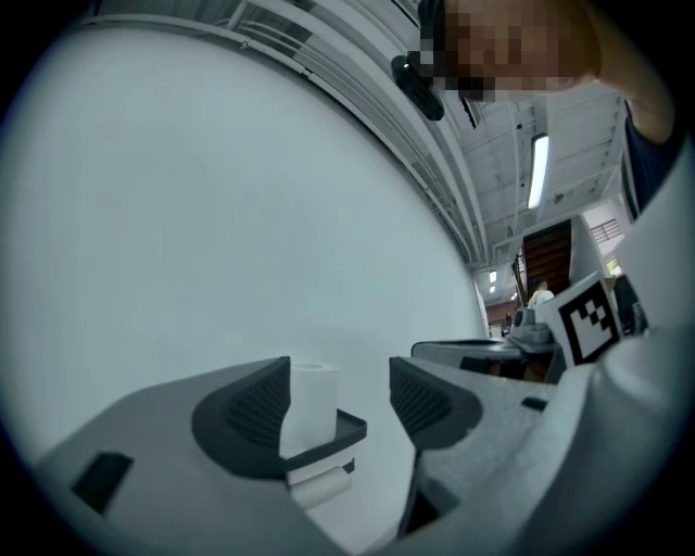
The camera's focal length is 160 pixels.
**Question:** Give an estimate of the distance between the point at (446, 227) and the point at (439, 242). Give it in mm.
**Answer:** Approx. 984 millimeters.

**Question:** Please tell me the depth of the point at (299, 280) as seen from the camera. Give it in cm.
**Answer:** Approx. 30.0 centimeters.

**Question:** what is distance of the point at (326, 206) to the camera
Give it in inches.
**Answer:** Approx. 16.4 inches.

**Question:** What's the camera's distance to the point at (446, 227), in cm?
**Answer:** Approx. 209.7 centimeters.

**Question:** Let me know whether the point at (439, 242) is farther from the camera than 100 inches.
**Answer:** No.

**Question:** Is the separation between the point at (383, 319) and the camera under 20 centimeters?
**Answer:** No.

